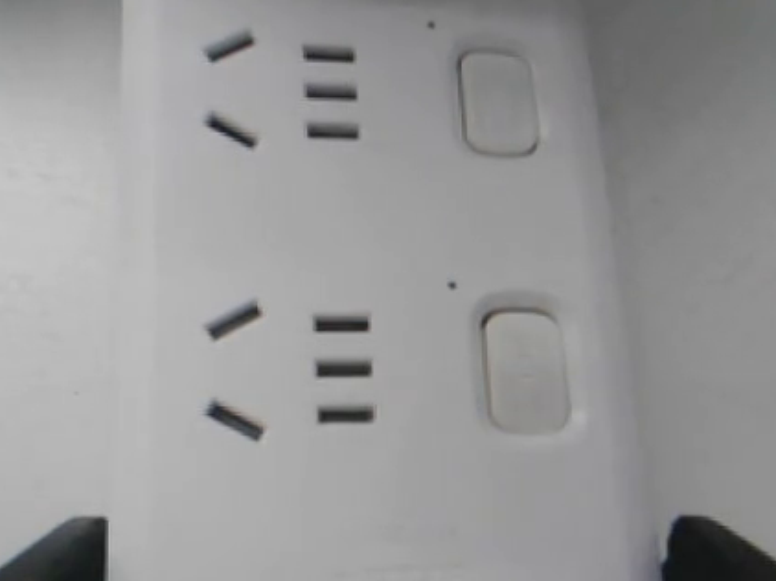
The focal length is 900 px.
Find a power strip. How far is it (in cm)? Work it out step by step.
Location: (385, 552)
Edge pixels: (120, 384), (627, 384)
Span in the image = 627 - 120 = 507 px
Physical span ≈ 7.0 cm
Depth = focal length × physical span / span in the image = 900 × 7.0 / 507 = 12.4 cm
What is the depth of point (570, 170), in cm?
13.7
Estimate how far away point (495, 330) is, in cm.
12.6
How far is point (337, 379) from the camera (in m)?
0.121
